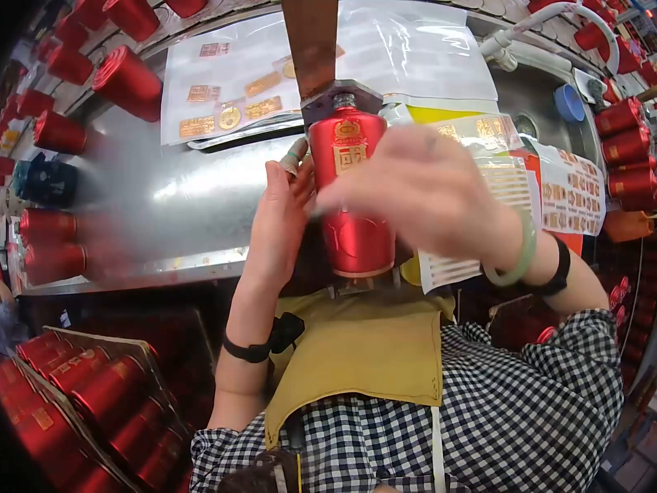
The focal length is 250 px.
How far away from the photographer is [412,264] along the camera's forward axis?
0.355 metres

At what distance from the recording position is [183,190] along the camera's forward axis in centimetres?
36.3

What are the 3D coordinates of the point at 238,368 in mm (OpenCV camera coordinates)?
(-120, 158, 286)

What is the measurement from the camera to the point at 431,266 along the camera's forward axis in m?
0.350

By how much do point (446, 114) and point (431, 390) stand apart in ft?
1.275

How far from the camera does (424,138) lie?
0.139m

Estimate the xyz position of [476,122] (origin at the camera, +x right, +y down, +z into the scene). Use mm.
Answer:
(250, -213, 341)

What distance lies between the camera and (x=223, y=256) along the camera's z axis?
364 millimetres

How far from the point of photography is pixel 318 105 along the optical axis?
0.852 feet

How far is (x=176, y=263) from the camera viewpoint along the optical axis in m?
0.368

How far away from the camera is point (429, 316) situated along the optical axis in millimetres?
290

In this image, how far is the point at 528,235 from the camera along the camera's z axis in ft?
0.533

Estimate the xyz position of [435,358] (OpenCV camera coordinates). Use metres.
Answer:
(0.101, 0.110, 0.213)

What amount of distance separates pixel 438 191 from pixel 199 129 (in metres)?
0.384

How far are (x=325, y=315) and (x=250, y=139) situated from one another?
0.283 m
